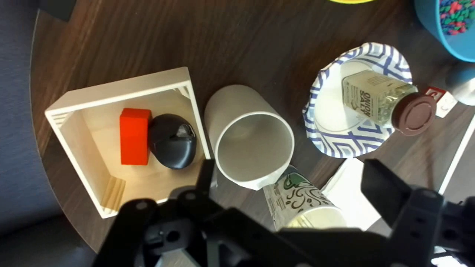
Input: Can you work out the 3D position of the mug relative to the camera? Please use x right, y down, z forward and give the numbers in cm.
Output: (0.1, -3.5, 27.4)
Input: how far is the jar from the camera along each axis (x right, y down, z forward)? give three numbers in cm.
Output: (14.8, -4.3, 30.7)
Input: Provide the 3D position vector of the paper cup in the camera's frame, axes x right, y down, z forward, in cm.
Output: (6.9, 7.0, 32.9)
